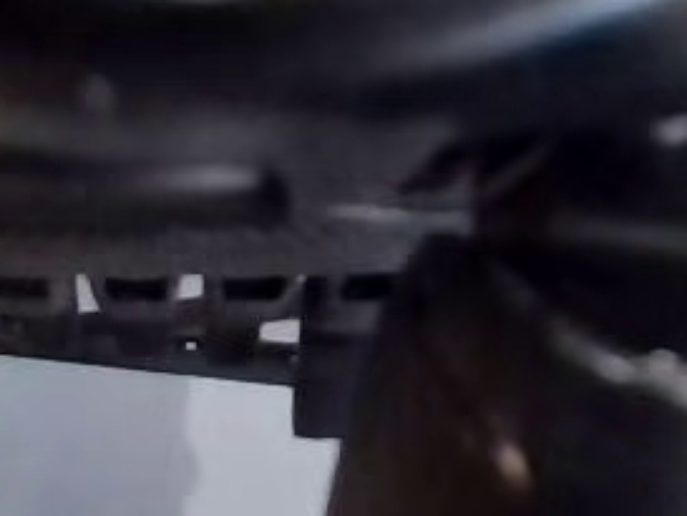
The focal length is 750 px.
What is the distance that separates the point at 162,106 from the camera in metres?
0.051

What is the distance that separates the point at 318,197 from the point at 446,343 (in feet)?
0.049

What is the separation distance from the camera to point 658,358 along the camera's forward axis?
51mm

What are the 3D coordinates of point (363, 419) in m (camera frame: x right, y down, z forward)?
(0.002, 0.014, 0.064)

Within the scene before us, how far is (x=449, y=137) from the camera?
56 millimetres

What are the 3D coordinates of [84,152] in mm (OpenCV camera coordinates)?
(-18, -7, 53)

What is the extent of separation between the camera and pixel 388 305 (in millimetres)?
68

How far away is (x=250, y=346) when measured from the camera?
0.409 ft

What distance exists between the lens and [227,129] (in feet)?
0.174

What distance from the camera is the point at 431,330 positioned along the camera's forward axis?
0.192ft

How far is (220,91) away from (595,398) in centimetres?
3.1

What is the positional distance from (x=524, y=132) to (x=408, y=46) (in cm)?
1.1

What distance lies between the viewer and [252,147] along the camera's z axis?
5.5 centimetres

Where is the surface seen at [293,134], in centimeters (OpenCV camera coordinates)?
(-0.3, -0.8, 5.4)

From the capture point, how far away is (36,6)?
0.048 metres

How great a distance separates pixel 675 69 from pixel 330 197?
0.023m
